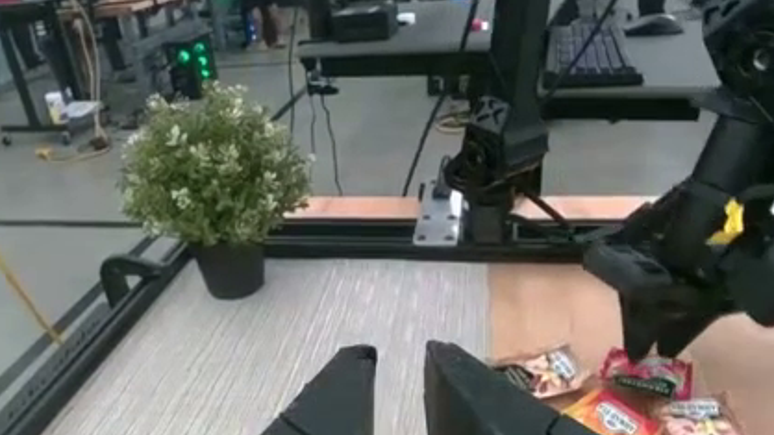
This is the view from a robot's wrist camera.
[request] Should the TCP slide left or right to align with the red sachet near (658, 376)?
[reply] Right
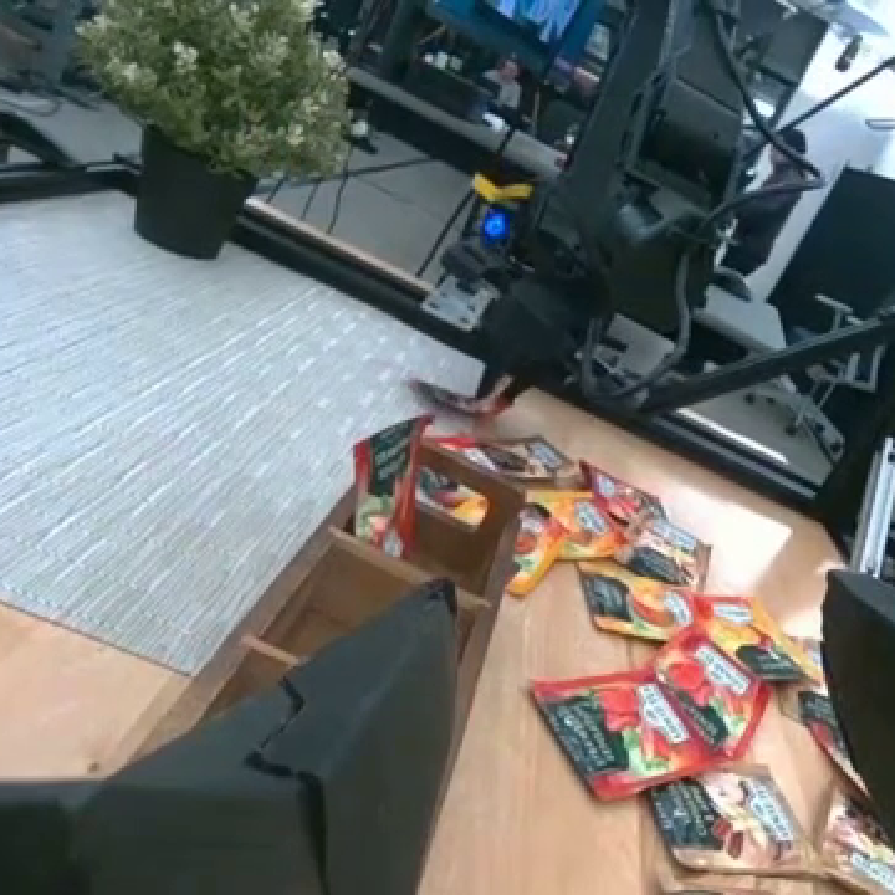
[request] Should the TCP slide left or right to align with the red tea sachet near (635, 747)?
[reply] Right
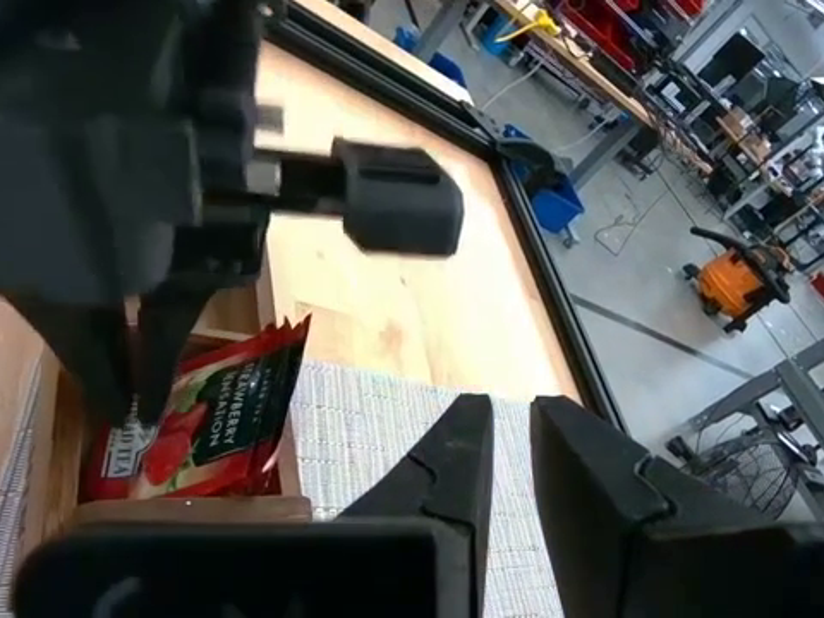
[request] Should the TCP slide left or right to align with the wooden tray near (54, 514)?
[reply] Left
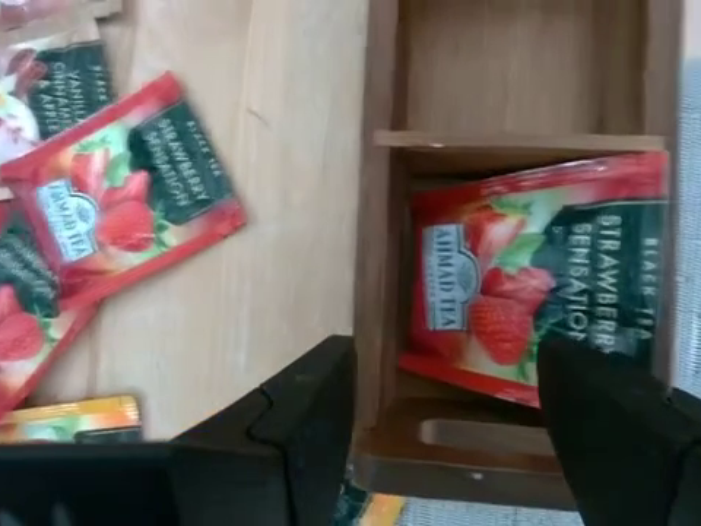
[request] Should the TCP slide left or right to align with the wooden tray near (517, 85)?
[reply] Right
